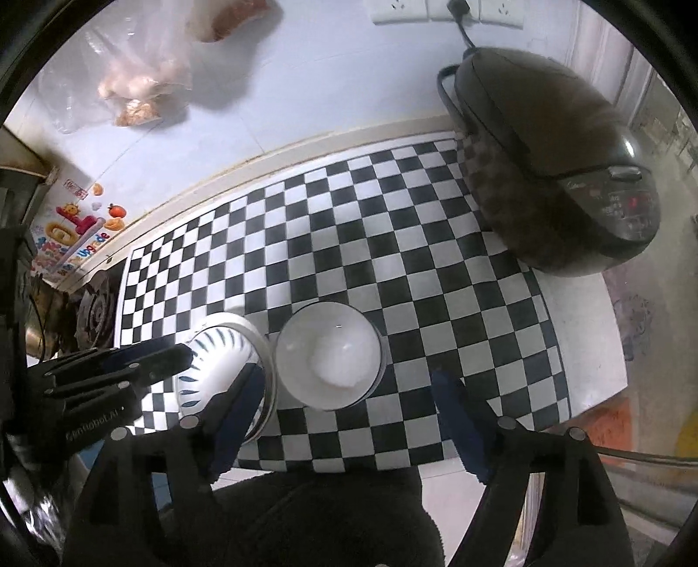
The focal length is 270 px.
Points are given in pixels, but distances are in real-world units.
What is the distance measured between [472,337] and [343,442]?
8.80 inches

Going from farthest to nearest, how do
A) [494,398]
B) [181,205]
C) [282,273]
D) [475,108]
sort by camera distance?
[181,205]
[282,273]
[494,398]
[475,108]

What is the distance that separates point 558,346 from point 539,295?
0.082m

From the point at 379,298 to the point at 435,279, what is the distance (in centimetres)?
8.5

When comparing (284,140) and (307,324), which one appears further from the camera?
(284,140)

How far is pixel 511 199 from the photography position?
24.5 cm

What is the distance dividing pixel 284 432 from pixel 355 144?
0.537 meters

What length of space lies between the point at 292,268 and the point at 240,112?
0.313 meters

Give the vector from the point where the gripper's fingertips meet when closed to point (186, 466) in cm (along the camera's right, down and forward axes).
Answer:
(-4.7, 1.2, -7.4)

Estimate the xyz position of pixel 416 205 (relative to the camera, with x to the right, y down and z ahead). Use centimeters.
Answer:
(11.4, -15.0, 41.5)

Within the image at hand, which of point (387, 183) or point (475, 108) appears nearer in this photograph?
point (475, 108)

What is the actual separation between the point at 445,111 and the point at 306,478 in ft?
2.239

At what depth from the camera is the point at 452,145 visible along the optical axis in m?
0.442

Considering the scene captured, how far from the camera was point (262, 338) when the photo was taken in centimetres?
35.5

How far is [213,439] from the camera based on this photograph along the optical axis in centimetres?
7.1

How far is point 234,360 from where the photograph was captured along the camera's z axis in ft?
1.241

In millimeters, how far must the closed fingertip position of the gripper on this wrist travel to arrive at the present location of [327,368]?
194

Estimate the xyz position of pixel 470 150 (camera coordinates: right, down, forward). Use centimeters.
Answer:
(16.1, -19.1, 28.7)

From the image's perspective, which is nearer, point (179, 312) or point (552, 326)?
point (552, 326)

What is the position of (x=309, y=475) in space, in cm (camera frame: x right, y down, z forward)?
(-5.3, 25.2, 31.6)

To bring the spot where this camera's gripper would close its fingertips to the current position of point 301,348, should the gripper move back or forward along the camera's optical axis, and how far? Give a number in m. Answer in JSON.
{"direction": "forward", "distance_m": 0.178}

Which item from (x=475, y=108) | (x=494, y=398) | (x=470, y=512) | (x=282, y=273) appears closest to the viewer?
(x=475, y=108)

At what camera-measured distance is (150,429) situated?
1.316 feet

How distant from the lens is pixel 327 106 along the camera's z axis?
401mm

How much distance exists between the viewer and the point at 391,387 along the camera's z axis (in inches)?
13.29

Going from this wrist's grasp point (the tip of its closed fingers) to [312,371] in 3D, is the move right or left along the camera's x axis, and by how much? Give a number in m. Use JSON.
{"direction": "left", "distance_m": 0.044}

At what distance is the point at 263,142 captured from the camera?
0.459 metres
